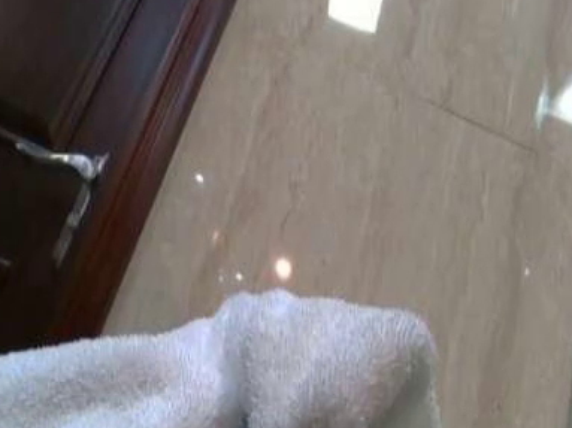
| estimated 3D distance, the spot at column 27, row 133 to the towel located at column 160, row 413 | 656 millimeters |
| the beige stone-look wall tiles located at column 412, row 173 camera depth | 633 millimeters |
| farthest of the spot at column 111, row 294 and the spot at column 57, row 76 | The spot at column 57, row 76 |
| 3D dist the spot at column 117, row 424 to the beige stone-look wall tiles located at column 412, row 173 | 513 millimeters |
| the spot at column 209, row 216 ↔ the spot at column 96, row 382 distance | 394 millimeters |
| estimated 3D distance, the spot at column 57, row 76 to the spot at column 111, row 294 | 370 millimeters |
| the spot at column 209, row 216 observed depth | 588 millimeters |
